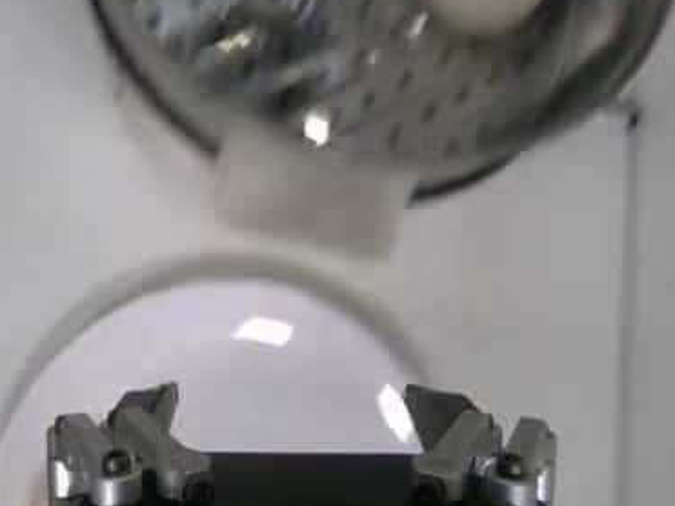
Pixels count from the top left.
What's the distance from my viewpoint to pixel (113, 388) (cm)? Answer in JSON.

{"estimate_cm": 39.0}

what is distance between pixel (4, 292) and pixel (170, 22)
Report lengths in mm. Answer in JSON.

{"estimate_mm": 221}

